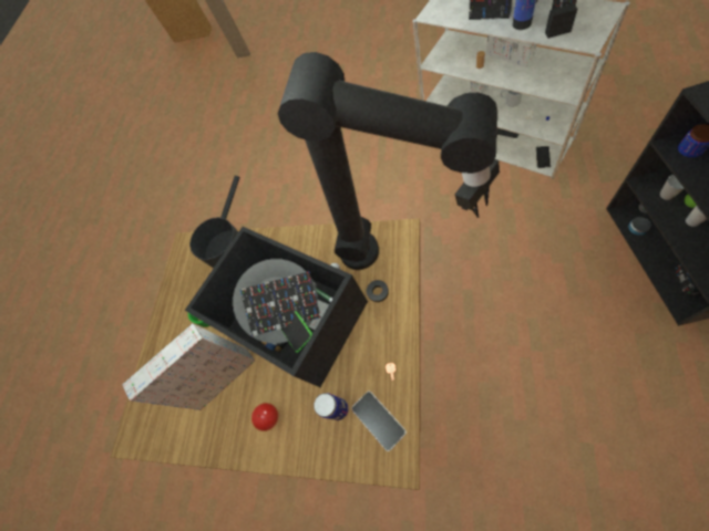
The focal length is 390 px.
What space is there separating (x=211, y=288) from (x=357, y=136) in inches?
69.81

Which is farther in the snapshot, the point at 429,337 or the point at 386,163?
the point at 386,163

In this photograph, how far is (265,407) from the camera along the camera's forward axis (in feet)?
3.601

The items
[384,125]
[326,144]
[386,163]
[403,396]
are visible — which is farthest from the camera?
[386,163]

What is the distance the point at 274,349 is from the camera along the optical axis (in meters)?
1.128

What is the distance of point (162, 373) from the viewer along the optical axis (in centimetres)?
95.6

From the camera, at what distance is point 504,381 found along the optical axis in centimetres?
177.0

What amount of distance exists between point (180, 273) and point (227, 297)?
336 millimetres

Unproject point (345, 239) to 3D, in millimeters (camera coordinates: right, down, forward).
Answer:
(-28, -77, 1147)

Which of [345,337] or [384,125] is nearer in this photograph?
[384,125]

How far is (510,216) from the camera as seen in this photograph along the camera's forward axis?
2.100 m

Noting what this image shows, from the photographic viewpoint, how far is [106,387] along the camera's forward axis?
2.236m

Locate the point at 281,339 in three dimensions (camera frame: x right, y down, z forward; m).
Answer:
(-0.208, 0.211, 1.106)

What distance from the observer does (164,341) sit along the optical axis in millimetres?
1340

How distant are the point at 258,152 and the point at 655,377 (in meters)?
2.589

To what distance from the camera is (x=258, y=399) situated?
1.177 metres

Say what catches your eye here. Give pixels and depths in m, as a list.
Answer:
- pot [215,233]: 1.469 m
- box [189,371]: 1.028 m
- jar [331,407]: 0.982 m

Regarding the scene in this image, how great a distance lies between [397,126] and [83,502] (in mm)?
2445
